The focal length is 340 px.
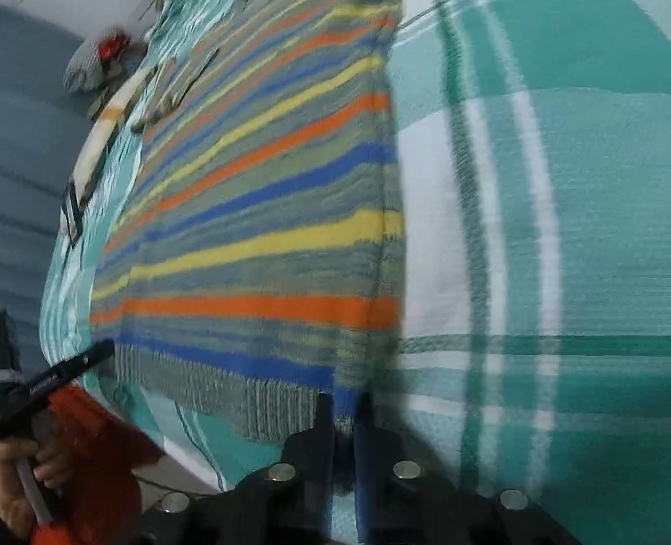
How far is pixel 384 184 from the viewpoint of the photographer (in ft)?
0.376

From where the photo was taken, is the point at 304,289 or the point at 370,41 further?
the point at 370,41

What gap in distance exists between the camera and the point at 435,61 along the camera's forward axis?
0.119 meters

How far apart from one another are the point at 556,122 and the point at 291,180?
108 millimetres

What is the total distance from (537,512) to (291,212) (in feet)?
0.440

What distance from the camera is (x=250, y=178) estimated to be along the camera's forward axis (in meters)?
0.170

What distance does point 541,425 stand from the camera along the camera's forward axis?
7.0 cm

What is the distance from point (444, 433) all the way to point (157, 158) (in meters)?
0.351

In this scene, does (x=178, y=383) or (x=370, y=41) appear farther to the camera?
(x=178, y=383)

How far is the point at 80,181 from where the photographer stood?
1.857ft

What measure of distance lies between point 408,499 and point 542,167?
96mm

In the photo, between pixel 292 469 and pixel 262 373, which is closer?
pixel 292 469

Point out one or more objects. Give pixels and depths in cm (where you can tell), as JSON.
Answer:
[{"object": "striped knit garment", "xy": [252, 245], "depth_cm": 15.4}, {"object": "orange fuzzy sleeve", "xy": [80, 468]}]

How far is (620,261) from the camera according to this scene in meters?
0.065

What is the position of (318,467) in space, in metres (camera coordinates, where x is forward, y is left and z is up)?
(0.079, 0.005, -0.050)

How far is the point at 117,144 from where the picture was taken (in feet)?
1.828

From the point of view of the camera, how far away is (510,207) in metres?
0.087

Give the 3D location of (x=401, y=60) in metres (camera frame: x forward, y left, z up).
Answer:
(0.133, -0.029, 0.098)
